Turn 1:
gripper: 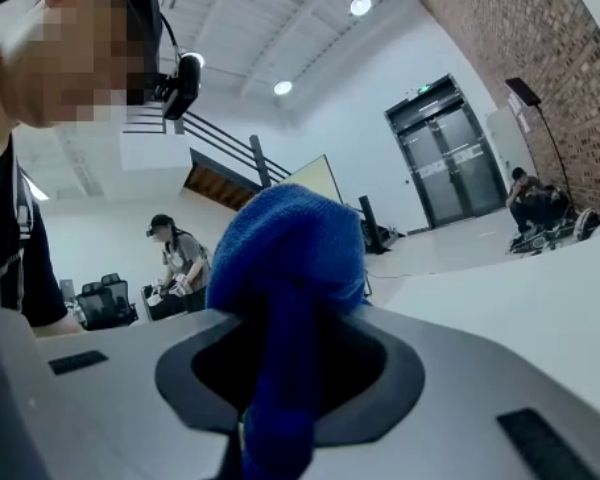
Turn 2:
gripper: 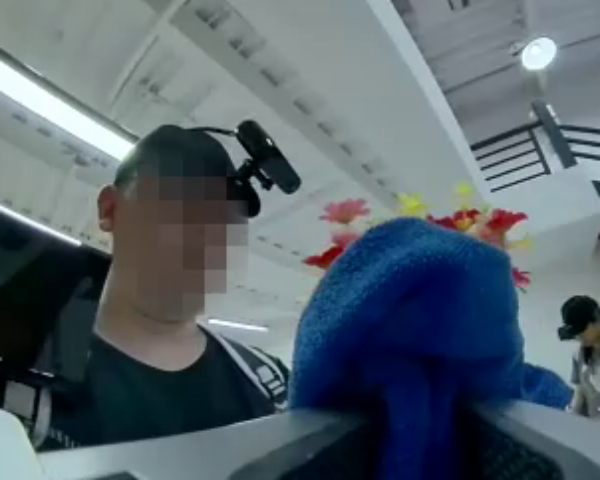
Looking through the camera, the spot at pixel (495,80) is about 14.1 ft away.
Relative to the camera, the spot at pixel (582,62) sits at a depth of 11.0 ft.
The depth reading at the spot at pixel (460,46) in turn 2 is 13.0 ft.
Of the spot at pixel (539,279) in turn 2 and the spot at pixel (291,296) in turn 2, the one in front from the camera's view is the spot at pixel (539,279) in turn 2.
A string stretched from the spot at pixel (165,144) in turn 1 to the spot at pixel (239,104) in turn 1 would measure 12.6 ft.
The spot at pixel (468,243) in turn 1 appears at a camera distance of 8.6 ft.
